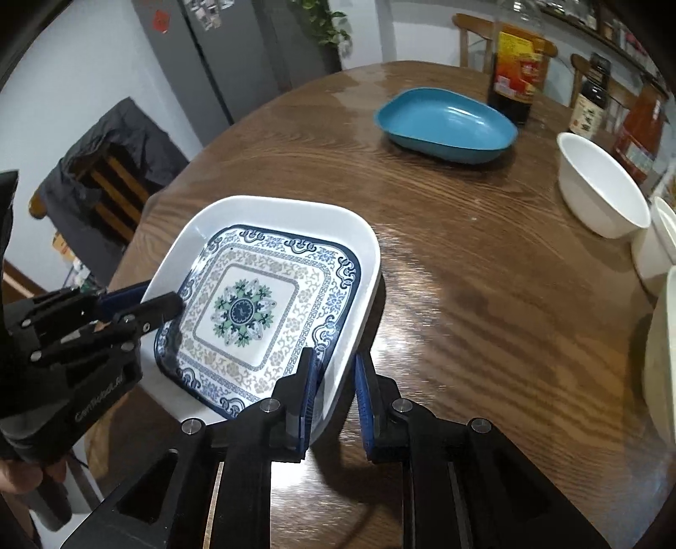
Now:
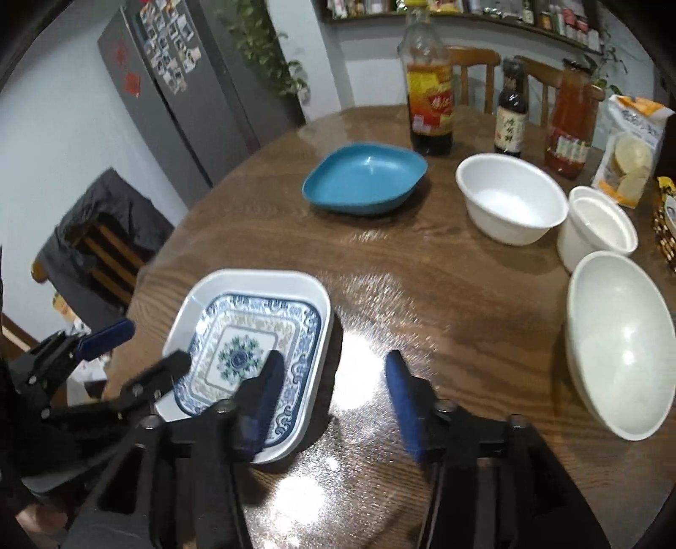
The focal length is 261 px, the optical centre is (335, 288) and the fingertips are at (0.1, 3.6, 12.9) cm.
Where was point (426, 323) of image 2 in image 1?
[528, 299]
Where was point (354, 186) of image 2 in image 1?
[437, 127]
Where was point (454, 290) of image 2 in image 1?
[552, 268]
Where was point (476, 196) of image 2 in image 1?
[579, 171]
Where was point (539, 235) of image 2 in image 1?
[624, 232]
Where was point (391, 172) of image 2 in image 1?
[478, 124]
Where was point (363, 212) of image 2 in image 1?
[451, 157]
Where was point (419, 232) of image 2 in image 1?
[510, 196]
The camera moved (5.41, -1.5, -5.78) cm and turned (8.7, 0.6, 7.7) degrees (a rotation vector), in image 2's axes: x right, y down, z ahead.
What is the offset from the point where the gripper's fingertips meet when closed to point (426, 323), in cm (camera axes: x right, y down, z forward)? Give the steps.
Same point in image 1: (528, 299)
Lens distortion: too large to triangulate
Estimated depth ≈ 18.9 cm
Right of the camera ≈ 6.9 cm
Down from the camera ≈ 2.6 cm
Offset = (right, down, depth) - fingertips = (6.9, 2.6, 18.9) - (0.1, 3.6, 12.9) = (6.8, -1.0, 6.0) cm
Would the fingertips close on that exact spot? no
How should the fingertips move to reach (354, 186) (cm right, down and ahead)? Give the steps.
Same point in image 1: (437, 127)
Lens distortion: too large to triangulate
Estimated depth ≈ 30.2 cm
Right of the camera ≈ 2.3 cm
Down from the camera ≈ -12.6 cm
Offset = (right, down, depth) - fingertips = (2.3, -12.6, 30.2) - (0.1, 3.6, 12.9) = (2.2, -16.2, 17.3) cm
Would the fingertips close on that exact spot? no
